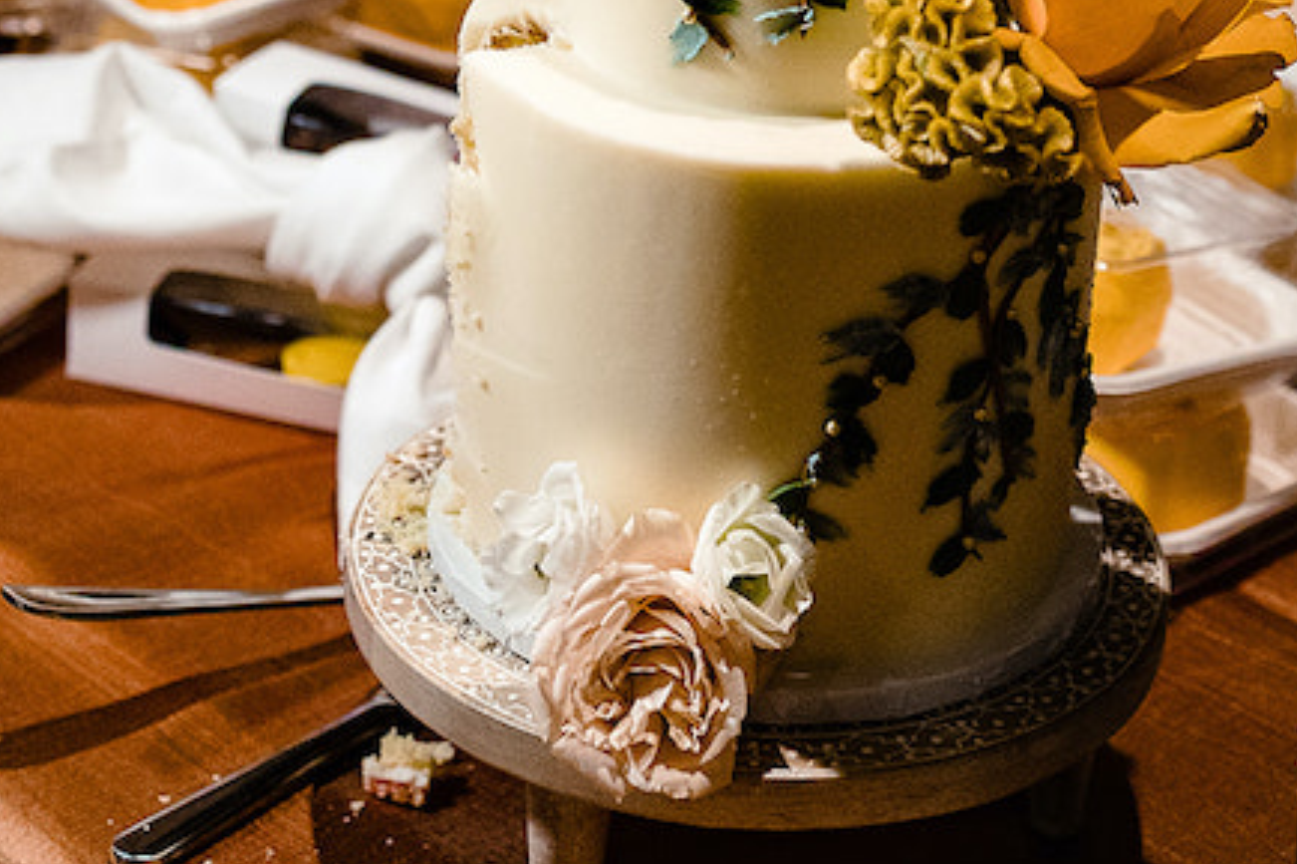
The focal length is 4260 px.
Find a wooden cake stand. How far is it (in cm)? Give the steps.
Pixel: (766, 760)
Endpoints: (395, 701), (1119, 724)
Span in the image = √((1119 - 395)² + (724 - 701)²) = 724 px
True span ≈ 23.3 cm
Distance = focal length · true span / span in the image = 4260 · 23.3 / 724 = 137.1 cm
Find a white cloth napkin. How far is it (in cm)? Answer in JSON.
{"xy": [168, 195], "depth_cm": 168.1}
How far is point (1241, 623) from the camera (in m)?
1.595
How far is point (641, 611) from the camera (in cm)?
132.3
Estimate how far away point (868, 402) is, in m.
1.341
